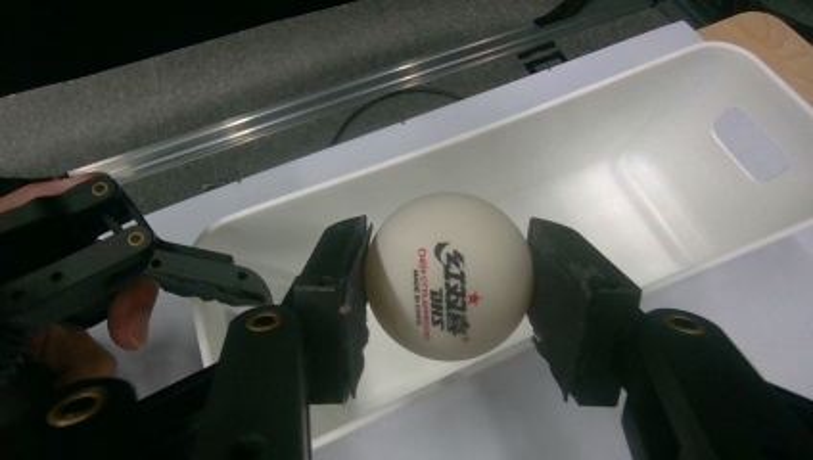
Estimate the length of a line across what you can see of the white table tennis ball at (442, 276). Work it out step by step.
Real span: about 3.6 cm
Opposite edges: (367, 276), (532, 276)
Apparent span = 532 - 367 = 165 px
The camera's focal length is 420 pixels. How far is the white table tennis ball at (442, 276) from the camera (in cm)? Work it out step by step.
Distance from the camera = focal length * real span / apparent span = 420 * 3.6 / 165 = 9.2 cm
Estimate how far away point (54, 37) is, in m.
1.044
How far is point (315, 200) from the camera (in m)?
0.191
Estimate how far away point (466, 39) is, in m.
1.246
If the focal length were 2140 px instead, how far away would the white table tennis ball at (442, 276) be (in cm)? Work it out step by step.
Distance from the camera = focal length * real span / apparent span = 2140 * 3.6 / 165 = 46.7 cm
